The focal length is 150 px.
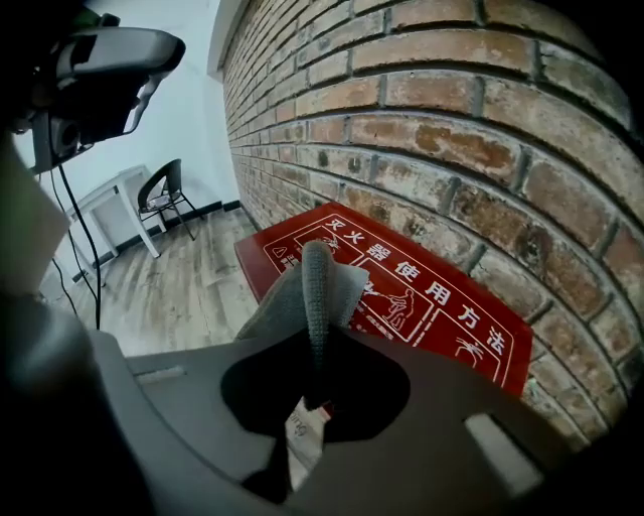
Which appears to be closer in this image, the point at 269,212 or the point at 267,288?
the point at 267,288

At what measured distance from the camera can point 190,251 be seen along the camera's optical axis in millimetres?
984

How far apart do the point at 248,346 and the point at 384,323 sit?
9.9 cm

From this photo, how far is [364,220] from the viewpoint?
0.223 metres

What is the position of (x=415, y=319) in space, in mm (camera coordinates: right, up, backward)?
(76, -56, -109)

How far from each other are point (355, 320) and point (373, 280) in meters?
0.045

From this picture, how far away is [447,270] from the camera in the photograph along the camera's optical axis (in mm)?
143

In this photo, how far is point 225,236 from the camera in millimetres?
1137

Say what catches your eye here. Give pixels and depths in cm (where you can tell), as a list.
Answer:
- folded cloth (319, 283): 9.7 cm
- box (423, 301): 12.0 cm
- brick wall (443, 122)

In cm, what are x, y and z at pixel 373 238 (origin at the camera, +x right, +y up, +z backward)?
(6.5, 1.9, -18.9)

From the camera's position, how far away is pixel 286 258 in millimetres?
170

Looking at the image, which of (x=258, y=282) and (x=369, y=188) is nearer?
(x=258, y=282)

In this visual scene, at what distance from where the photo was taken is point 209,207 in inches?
56.75

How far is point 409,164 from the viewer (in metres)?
0.164

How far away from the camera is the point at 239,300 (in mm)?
702

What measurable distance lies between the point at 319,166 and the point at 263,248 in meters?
0.229

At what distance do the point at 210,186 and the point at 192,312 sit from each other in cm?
134.3

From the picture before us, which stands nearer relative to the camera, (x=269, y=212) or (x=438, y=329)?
(x=438, y=329)
